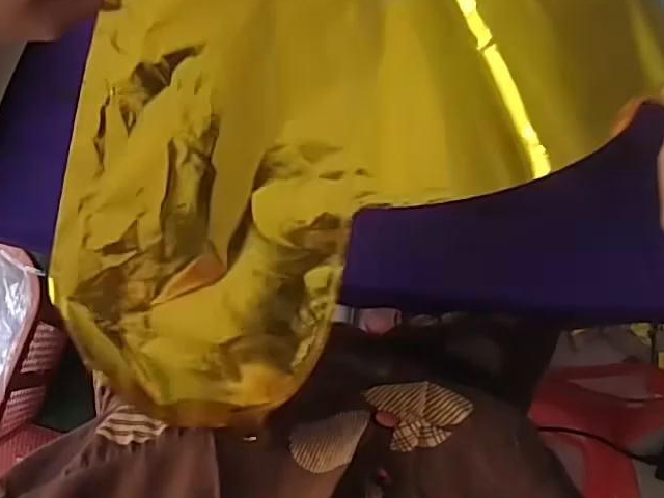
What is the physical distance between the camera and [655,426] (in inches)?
28.93

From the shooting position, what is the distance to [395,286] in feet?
1.30

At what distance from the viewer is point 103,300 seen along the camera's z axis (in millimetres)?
234

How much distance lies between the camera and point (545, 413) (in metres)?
0.84

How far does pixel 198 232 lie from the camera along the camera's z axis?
0.779ft

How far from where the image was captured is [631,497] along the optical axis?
2.321 ft

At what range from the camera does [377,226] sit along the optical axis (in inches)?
14.81
